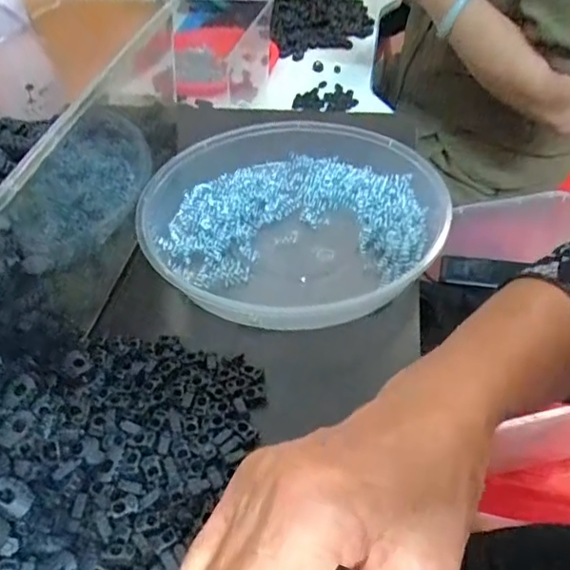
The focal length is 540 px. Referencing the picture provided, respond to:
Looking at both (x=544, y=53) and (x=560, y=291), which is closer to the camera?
(x=560, y=291)

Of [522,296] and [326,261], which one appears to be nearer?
[522,296]

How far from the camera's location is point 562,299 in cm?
27.5

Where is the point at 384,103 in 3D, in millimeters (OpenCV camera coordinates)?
(151, -274, 818)

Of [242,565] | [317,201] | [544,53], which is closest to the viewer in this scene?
[242,565]

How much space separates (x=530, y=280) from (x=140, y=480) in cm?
23.5

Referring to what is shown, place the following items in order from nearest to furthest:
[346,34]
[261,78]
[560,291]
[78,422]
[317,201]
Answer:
[560,291], [78,422], [317,201], [261,78], [346,34]

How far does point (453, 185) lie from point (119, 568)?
0.76 meters

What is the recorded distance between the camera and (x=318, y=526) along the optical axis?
15.4cm

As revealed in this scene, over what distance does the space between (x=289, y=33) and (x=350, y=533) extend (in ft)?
3.16

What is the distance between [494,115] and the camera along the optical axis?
725 millimetres

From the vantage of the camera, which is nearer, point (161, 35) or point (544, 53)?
point (161, 35)

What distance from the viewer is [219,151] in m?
0.50

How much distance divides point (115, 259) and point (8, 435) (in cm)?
15.5

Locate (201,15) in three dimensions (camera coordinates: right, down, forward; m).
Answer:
(-0.166, -0.533, 1.077)

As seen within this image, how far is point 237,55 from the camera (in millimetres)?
869

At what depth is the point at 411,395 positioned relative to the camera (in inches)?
8.54

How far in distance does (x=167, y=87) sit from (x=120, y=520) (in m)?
0.35

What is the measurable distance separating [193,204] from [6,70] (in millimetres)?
240

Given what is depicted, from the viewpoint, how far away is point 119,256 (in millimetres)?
405

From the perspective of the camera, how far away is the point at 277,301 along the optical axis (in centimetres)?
40.0

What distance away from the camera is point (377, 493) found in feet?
0.52

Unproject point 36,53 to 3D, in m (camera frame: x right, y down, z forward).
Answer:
(-0.242, -0.225, 0.530)
